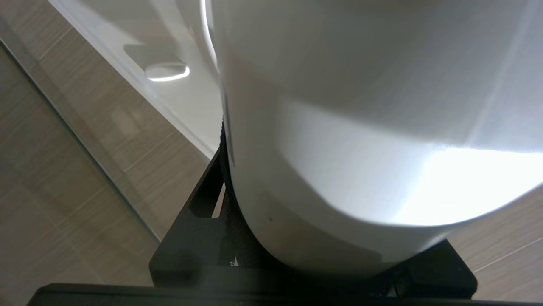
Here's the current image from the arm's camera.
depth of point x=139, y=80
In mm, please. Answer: 270 mm
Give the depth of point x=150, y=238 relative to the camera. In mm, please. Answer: 312 mm
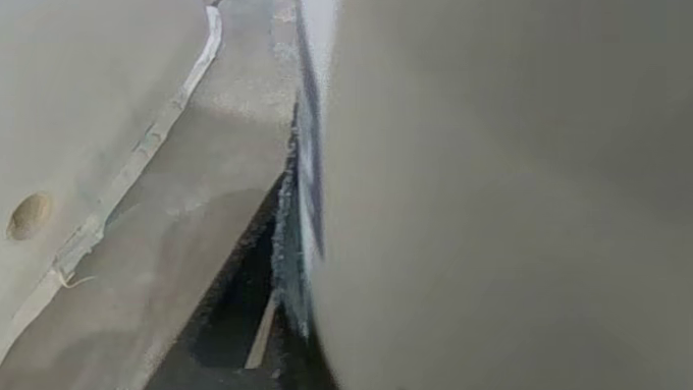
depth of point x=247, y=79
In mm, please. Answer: 323 mm
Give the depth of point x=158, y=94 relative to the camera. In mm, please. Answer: 289 mm
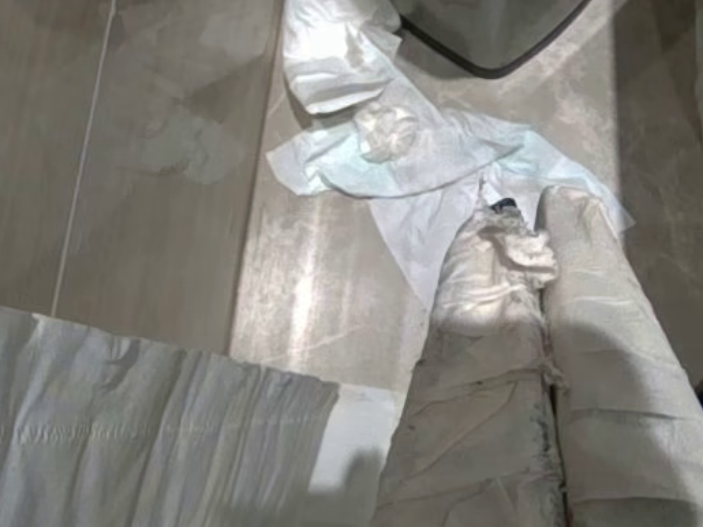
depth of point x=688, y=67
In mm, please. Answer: 646 mm
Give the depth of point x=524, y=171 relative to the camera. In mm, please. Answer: 643 mm
